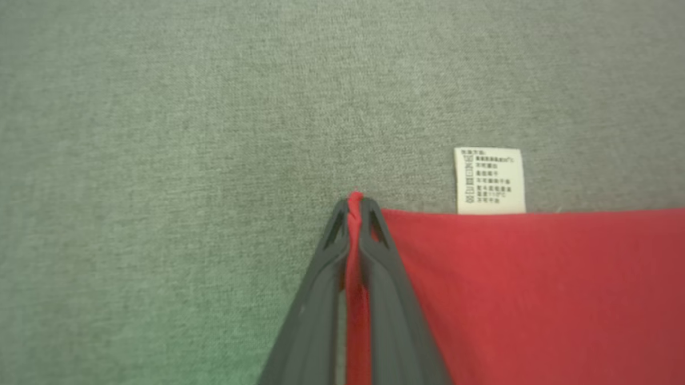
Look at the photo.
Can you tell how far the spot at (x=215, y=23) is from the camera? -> 0.123m.
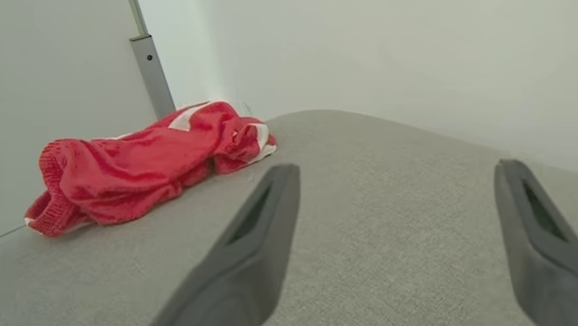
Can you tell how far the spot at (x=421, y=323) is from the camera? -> 0.257m.
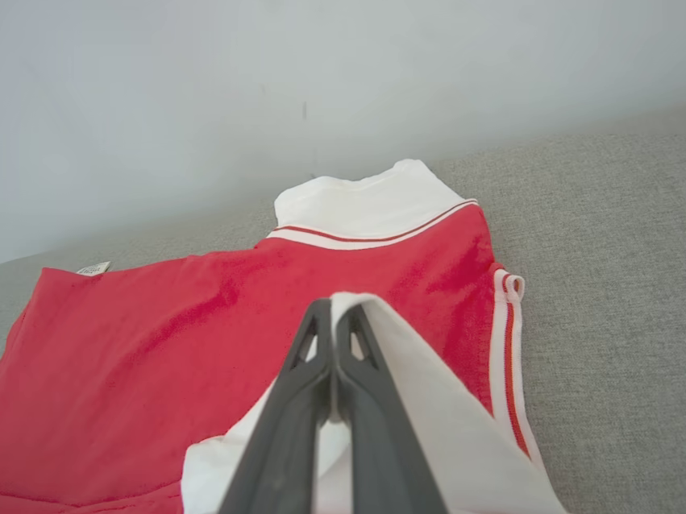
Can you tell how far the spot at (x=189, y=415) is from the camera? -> 0.232m.
